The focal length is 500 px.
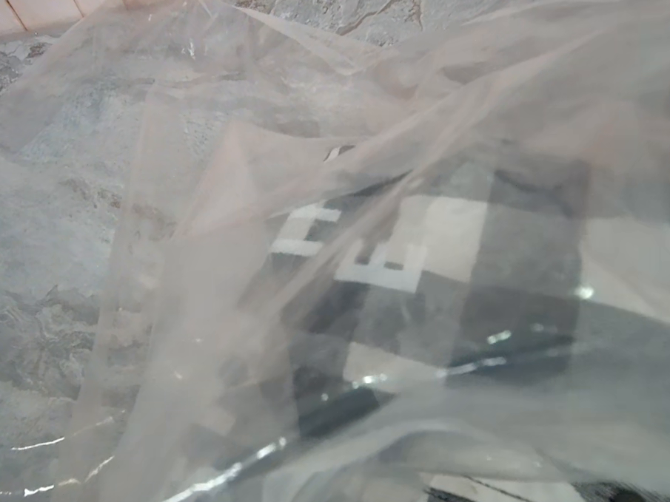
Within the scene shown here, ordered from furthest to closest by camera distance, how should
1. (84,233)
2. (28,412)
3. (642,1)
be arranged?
(642,1), (84,233), (28,412)

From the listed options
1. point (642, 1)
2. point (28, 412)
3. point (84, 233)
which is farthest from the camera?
point (642, 1)

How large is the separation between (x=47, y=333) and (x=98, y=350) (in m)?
0.042

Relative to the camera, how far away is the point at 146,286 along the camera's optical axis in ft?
0.986

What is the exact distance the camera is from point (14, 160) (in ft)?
1.231

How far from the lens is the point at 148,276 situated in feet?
0.999

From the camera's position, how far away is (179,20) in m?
0.431

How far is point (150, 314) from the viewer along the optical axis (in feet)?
0.951

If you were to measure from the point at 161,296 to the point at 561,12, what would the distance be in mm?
323

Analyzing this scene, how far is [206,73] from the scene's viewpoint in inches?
15.43

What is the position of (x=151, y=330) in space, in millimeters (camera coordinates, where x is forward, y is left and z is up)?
(282, 110, -45)

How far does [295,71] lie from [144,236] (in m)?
0.163

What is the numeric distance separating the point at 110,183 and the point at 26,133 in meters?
0.111

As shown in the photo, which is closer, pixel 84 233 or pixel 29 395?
pixel 29 395

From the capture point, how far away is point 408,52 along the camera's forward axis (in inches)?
14.61

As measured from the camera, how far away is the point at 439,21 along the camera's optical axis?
382 millimetres

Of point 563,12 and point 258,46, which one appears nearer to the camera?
point 563,12

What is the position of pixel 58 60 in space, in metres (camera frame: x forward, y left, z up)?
(0.430, 0.253, 0.162)

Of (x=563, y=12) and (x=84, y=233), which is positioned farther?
(x=563, y=12)

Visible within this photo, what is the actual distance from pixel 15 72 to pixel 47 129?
9.5 centimetres

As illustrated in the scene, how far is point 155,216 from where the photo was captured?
12.87 inches

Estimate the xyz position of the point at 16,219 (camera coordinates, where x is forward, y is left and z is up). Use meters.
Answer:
(0.344, 0.237, 0.022)

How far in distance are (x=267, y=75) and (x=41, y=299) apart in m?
0.222
